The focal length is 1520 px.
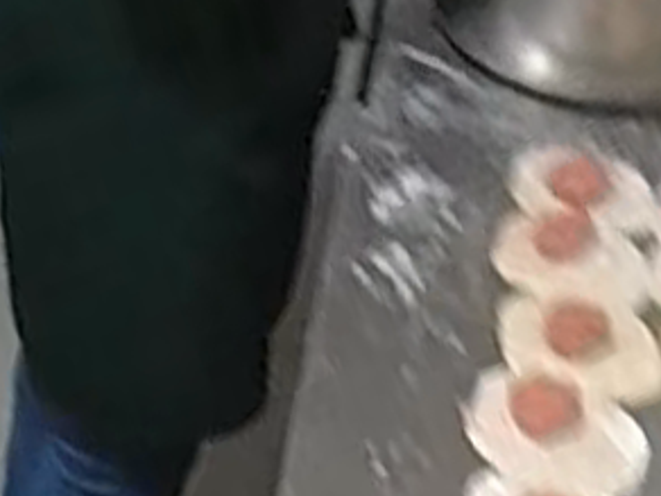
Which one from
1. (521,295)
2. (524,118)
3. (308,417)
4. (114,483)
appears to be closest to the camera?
(308,417)

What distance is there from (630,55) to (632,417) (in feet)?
1.024

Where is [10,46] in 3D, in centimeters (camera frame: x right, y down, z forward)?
(-23.1, -14.6, 108.3)

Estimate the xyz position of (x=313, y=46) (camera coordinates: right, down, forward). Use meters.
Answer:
(-0.012, -0.143, 1.085)

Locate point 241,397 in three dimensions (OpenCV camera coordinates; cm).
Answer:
(-6.8, 11.3, 116.5)

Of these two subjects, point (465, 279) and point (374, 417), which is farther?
point (465, 279)

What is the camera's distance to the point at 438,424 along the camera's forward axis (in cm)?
79.2

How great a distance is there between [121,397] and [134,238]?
12.7 cm

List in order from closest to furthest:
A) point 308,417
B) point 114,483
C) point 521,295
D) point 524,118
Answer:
1. point 308,417
2. point 521,295
3. point 524,118
4. point 114,483

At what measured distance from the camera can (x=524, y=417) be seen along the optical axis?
80.3 cm

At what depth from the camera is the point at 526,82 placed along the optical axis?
108.5 centimetres

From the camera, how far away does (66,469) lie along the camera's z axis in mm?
1171

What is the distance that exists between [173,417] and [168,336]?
66mm

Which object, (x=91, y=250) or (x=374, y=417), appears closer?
(x=374, y=417)

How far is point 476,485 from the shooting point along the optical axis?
0.765m

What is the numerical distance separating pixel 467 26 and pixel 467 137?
4.72 inches

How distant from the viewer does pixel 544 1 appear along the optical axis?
1.039m

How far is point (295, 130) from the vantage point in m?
1.111

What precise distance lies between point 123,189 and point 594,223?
341 mm

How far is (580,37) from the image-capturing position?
1.040 meters

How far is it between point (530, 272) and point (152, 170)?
31.7 centimetres

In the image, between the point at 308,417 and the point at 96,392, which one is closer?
the point at 308,417

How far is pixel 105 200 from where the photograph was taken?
1.089 metres
